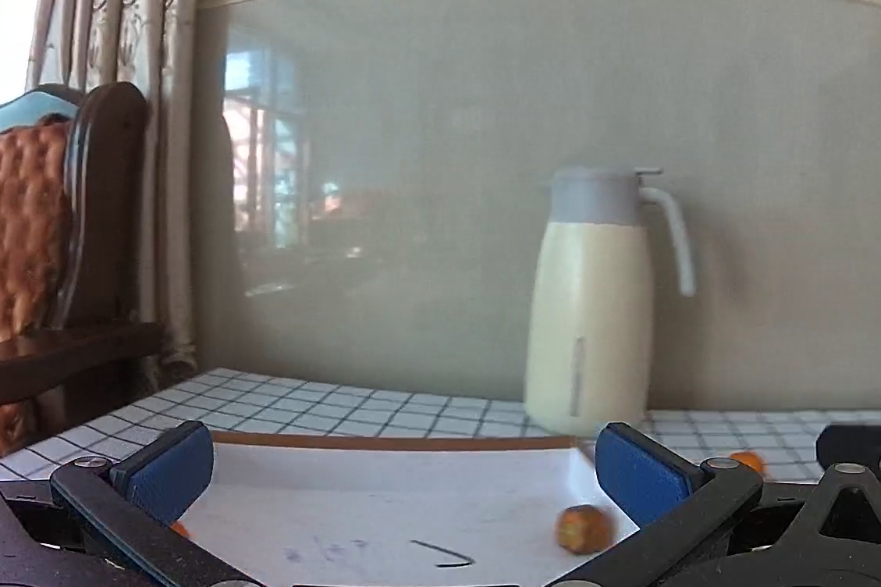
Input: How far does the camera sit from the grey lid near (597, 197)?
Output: roughly 55.0 cm
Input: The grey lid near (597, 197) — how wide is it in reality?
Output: roughly 5.5 cm
